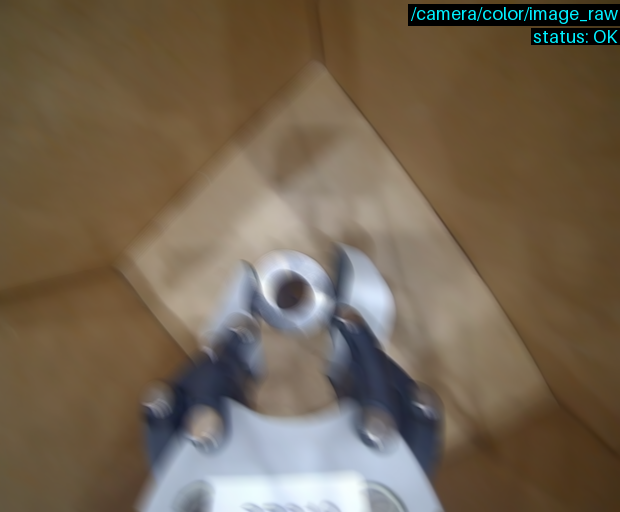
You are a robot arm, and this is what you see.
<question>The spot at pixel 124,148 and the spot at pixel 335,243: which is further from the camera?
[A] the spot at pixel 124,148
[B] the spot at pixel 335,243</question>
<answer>B</answer>
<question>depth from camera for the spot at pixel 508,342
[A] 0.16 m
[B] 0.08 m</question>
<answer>A</answer>
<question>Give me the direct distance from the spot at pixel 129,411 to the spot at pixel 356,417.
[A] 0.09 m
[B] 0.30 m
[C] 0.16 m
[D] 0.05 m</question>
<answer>C</answer>
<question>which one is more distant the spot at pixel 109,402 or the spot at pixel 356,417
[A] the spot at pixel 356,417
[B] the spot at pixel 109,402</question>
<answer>B</answer>
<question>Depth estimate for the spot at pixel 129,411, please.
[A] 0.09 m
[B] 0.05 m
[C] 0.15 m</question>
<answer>C</answer>
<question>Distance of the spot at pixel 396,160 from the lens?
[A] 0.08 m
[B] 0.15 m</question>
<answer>B</answer>
